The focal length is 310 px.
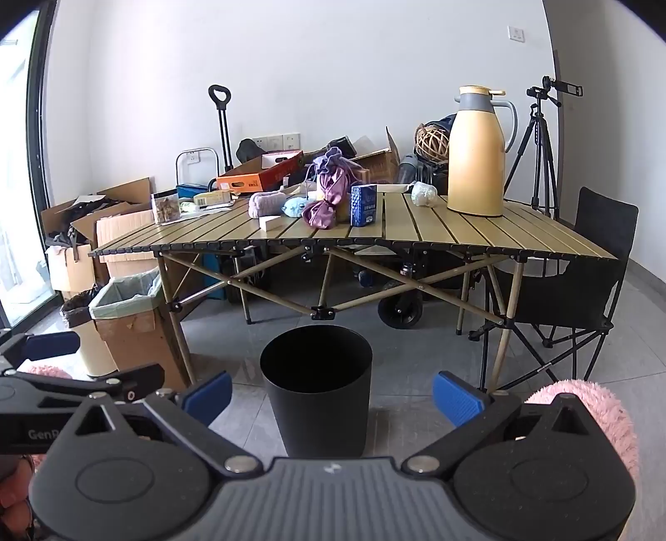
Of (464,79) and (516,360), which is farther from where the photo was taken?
(464,79)

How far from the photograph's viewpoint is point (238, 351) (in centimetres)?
106.1

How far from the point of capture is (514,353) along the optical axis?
3.140ft

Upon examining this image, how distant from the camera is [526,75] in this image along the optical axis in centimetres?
105.2

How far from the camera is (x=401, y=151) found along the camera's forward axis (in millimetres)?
1379

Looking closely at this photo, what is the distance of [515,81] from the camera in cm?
108.5

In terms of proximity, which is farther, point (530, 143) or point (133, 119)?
point (133, 119)

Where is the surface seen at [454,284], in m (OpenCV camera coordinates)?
(0.506, -0.066, 1.243)

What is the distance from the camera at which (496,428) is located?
0.066 metres

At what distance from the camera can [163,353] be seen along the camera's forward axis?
793 millimetres

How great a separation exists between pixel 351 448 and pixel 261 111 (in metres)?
1.567

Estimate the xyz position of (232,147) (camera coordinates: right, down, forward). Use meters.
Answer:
(-0.556, -0.828, 1.475)

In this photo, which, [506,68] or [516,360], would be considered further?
[506,68]

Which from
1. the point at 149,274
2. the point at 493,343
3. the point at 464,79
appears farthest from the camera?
the point at 464,79

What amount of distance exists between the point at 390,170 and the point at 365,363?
779 millimetres

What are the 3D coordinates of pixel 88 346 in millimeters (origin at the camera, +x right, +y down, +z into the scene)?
(-862, 164, 823)

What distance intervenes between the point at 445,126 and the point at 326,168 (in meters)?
0.972

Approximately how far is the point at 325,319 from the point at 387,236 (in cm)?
24.2

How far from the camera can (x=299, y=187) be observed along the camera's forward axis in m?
1.028

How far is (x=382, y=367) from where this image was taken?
3.143 feet

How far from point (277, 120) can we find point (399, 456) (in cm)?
155.6

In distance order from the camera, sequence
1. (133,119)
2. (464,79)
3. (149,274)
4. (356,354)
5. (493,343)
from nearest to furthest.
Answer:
(356,354) < (149,274) < (493,343) < (464,79) < (133,119)

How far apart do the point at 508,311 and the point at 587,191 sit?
0.559 metres
